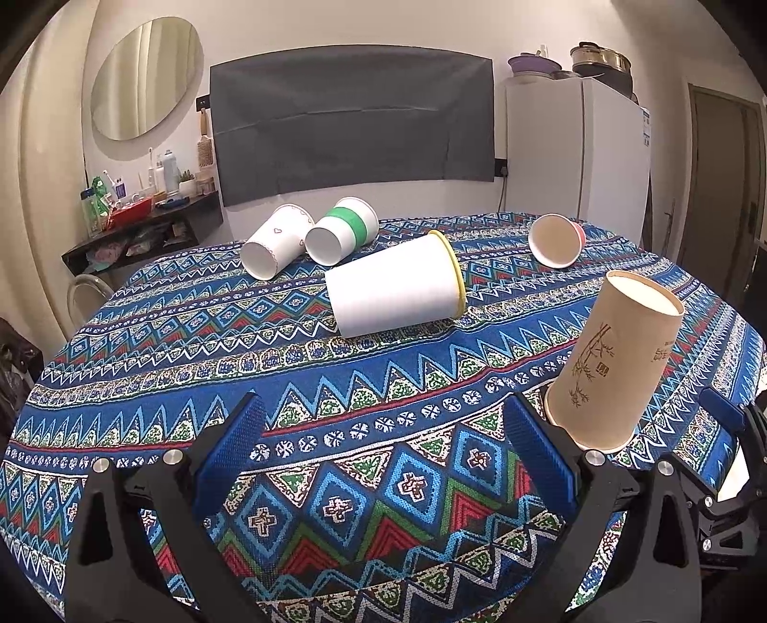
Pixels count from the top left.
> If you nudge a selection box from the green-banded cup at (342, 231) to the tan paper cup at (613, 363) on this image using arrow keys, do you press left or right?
Right
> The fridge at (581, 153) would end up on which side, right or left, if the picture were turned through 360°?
Right
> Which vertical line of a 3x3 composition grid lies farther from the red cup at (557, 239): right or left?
Left
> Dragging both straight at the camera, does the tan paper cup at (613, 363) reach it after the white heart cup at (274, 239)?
No
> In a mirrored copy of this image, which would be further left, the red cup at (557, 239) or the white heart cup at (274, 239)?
The red cup
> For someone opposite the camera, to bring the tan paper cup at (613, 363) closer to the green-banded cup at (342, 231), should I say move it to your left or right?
Right
